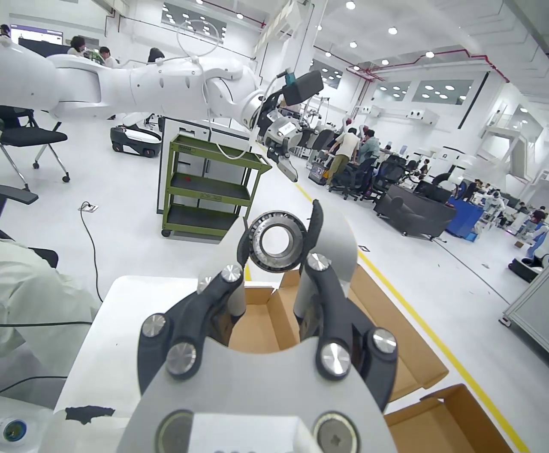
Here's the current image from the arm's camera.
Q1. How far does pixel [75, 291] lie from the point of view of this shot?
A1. 51.9 cm

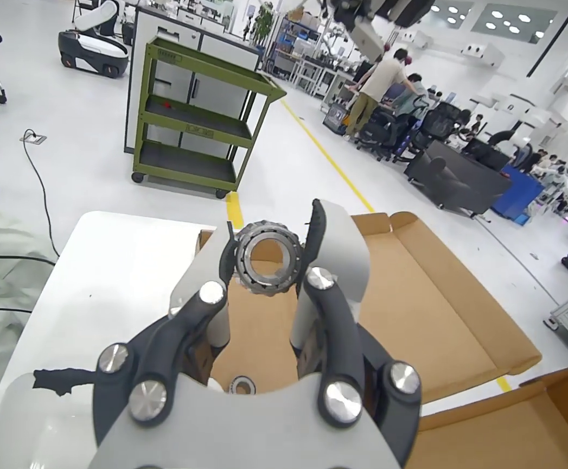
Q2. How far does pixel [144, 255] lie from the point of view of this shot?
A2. 45.0 cm

